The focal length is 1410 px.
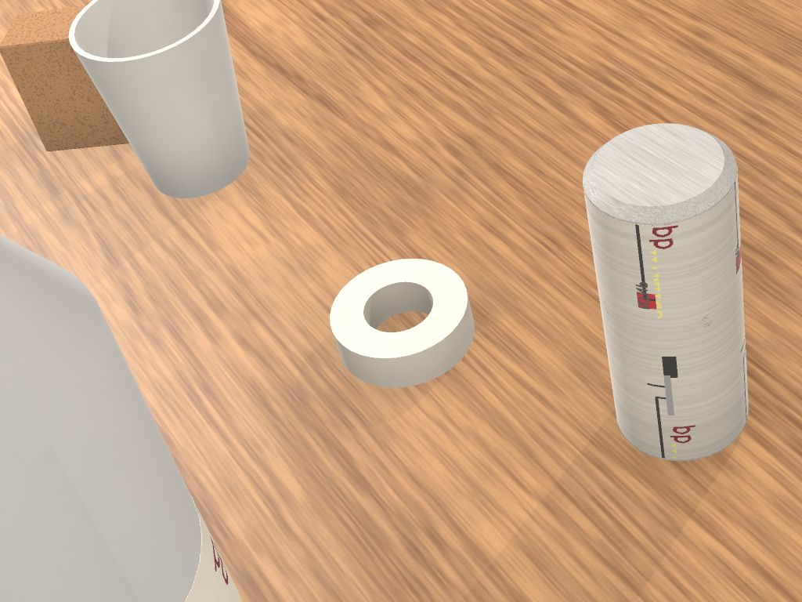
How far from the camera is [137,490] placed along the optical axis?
1.114 ft

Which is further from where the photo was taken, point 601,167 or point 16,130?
point 16,130

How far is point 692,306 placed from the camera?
19.61 inches

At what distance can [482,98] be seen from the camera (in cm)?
76.3

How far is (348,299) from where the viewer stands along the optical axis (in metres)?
0.640

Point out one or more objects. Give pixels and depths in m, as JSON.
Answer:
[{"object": "cup", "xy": [167, 88], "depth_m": 0.693}]

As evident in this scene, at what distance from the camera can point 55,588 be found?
32.6 centimetres

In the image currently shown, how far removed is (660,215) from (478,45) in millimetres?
352

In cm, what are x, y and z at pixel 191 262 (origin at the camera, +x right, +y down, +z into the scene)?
(-10.6, -2.0, 71.3)

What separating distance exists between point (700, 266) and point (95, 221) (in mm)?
379

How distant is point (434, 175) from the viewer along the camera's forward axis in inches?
28.48

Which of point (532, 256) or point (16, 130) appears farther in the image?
point (16, 130)

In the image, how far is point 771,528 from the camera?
53.0 cm

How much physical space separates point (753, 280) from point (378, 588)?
0.219 meters

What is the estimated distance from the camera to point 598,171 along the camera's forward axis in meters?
0.490

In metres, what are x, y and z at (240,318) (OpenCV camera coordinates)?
(-0.077, 0.008, 0.675)

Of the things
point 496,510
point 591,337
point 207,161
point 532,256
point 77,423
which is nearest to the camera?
point 77,423

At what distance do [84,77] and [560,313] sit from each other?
0.308 m
